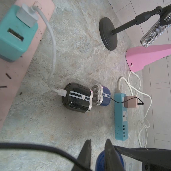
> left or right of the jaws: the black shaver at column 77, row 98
Left
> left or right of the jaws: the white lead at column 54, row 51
Left
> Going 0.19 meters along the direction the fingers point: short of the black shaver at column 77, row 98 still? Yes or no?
No
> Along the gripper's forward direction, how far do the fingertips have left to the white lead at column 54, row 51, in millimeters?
133 millimeters
